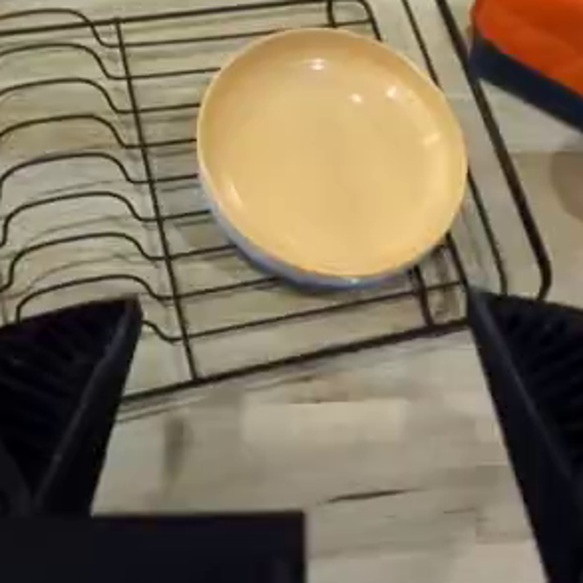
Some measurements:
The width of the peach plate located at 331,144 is 17.5 centimeters.
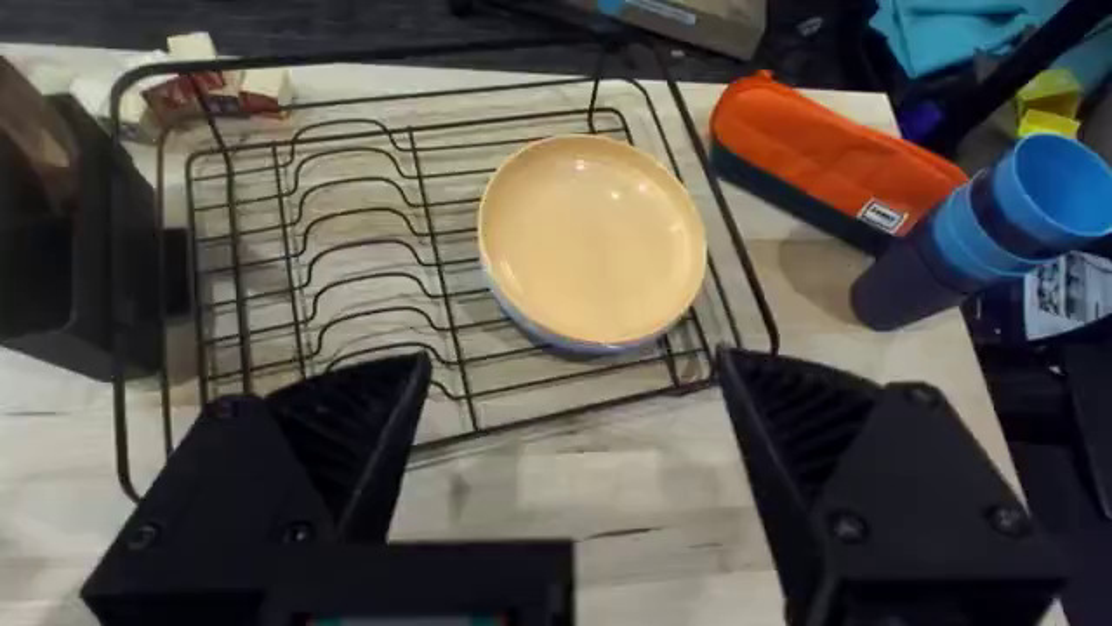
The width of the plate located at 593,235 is 17.2 centimeters.
